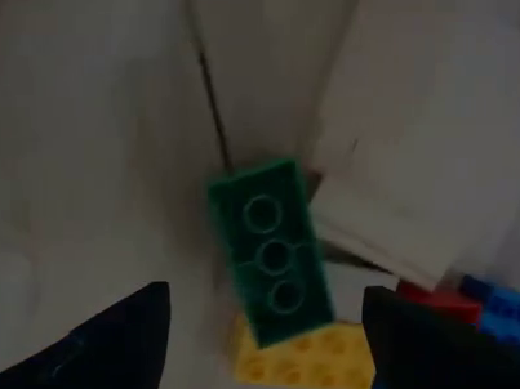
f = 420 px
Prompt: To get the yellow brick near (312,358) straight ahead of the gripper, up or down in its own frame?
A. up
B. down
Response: B.

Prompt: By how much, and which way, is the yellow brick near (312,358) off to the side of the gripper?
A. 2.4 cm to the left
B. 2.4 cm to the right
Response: B.

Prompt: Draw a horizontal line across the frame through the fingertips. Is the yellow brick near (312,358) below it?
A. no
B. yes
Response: B.

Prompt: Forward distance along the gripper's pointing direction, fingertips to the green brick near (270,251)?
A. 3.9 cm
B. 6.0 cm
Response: A.

